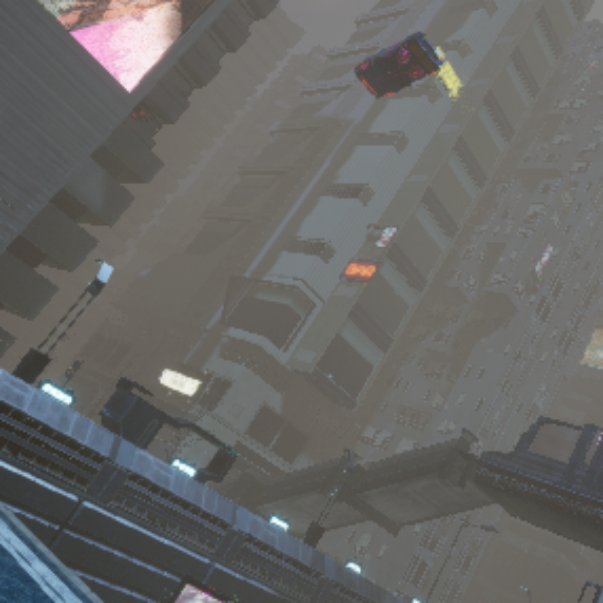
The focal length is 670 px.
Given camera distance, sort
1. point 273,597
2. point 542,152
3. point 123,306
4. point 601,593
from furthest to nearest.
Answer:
point 542,152, point 123,306, point 273,597, point 601,593

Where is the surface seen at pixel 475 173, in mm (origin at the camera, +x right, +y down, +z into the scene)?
(15911, -11510, 58753)

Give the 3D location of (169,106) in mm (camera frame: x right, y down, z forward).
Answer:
(-6675, -10596, 38652)

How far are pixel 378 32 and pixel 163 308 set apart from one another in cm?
3810

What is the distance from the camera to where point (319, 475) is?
126ft

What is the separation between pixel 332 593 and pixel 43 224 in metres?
22.3

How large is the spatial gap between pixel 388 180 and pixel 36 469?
39762 mm

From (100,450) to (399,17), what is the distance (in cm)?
6152

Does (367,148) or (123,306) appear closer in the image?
(367,148)

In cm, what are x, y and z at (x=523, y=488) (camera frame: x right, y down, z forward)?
(1008, 840, 2900)

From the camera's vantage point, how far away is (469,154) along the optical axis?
57.9 m

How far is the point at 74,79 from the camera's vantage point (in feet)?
107

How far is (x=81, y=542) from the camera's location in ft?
77.4

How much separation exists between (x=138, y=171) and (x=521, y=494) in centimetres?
2558

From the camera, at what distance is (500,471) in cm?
3006

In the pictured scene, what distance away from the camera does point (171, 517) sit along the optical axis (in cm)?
2592

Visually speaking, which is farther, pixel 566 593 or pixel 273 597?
pixel 566 593

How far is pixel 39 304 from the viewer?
36115 mm

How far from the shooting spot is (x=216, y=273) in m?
61.1

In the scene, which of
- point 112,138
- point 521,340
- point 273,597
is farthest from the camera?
point 521,340

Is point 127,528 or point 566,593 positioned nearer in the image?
point 127,528

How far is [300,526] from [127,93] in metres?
25.6

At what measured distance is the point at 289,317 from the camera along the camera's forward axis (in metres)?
52.8
